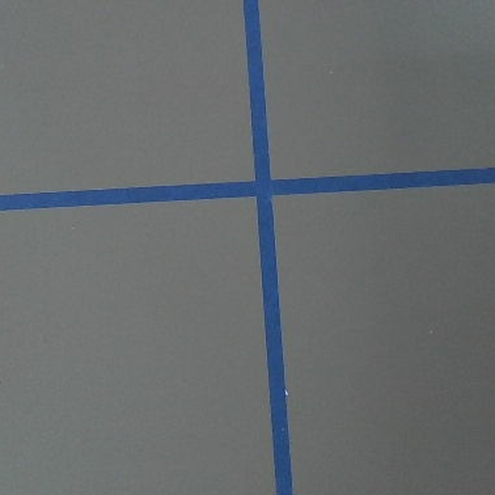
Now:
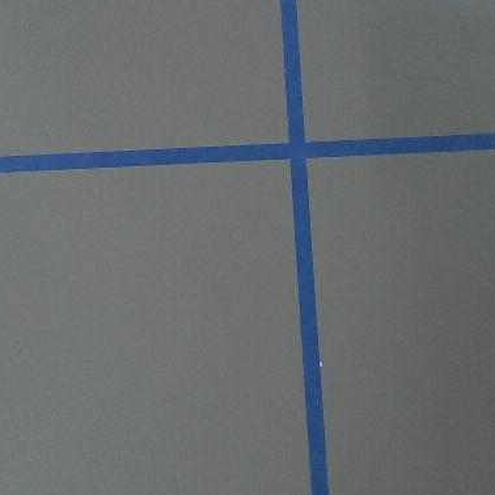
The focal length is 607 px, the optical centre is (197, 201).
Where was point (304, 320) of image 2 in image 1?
[270, 350]
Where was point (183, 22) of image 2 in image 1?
[154, 67]
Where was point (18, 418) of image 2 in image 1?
out of view
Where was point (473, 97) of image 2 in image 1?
[429, 136]
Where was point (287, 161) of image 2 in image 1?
[253, 198]
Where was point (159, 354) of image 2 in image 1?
[132, 384]
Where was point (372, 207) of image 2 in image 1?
[334, 241]
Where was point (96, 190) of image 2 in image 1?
[71, 227]
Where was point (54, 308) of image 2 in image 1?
[32, 341]
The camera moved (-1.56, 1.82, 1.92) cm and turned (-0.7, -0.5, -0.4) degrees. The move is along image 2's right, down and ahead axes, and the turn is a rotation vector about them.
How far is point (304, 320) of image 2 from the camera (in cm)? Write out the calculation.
Same point in image 1: (270, 350)
Lens distortion: small
Corrected for the turn = (270, 350) rotated by (0.7, 0.5, 0.4) degrees = (274, 343)
Shift in x = 274 − 304 = -30 px
Pixels from centre = 274 − 197 = 77 px
Depth = (focal length × move right − pixels from centre × move ahead) ÷ shift = (607 × (-1.56) − 77 × 1.92) ÷ (-30) = (-946.92 − 147.84) ÷ (-30) = -1094.76 ÷ (-30) = 36.5 cm
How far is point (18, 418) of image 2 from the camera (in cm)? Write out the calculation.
Same point in image 1: out of view, so can't triangulate
Depth ≈ 36.5 cm
